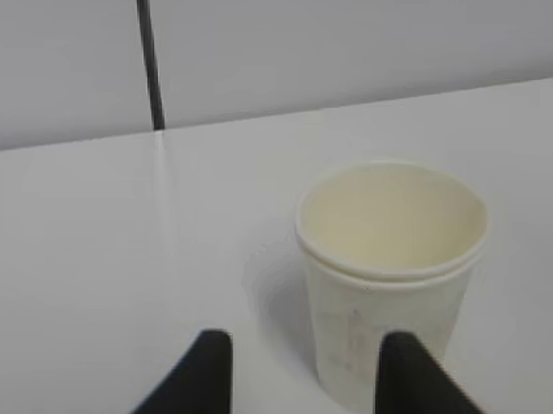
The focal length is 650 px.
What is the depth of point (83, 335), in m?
0.291
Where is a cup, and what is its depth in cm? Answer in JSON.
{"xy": [393, 231], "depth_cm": 26.7}
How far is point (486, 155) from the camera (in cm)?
43.0
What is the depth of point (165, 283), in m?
0.322
